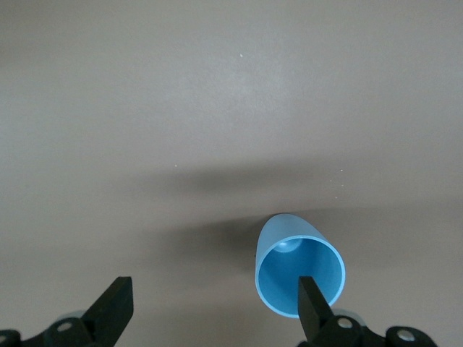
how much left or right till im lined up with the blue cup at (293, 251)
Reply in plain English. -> 85 millimeters to the right or so.
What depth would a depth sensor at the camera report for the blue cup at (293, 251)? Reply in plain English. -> Roughly 352 millimeters from the viewpoint.
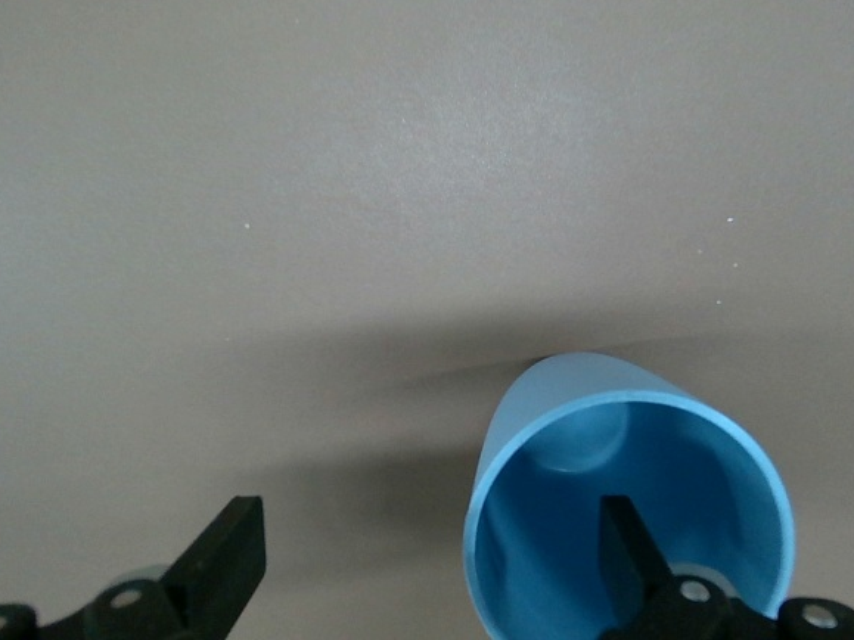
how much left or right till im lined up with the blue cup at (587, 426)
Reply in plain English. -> 59 millimeters to the right or so.
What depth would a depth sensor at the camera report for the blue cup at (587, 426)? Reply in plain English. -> Roughly 233 millimeters from the viewpoint.
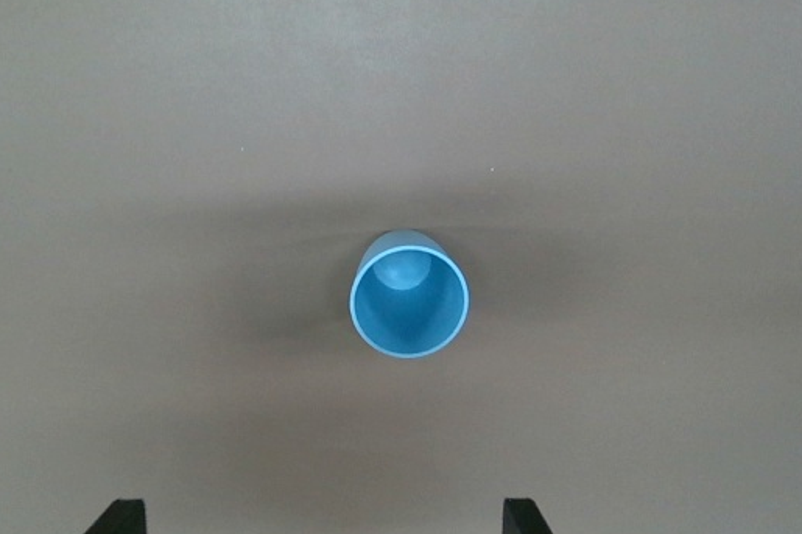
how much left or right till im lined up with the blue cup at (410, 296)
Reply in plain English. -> 47 millimeters to the right or so.
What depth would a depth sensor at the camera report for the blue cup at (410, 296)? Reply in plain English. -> Roughly 495 millimeters from the viewpoint.
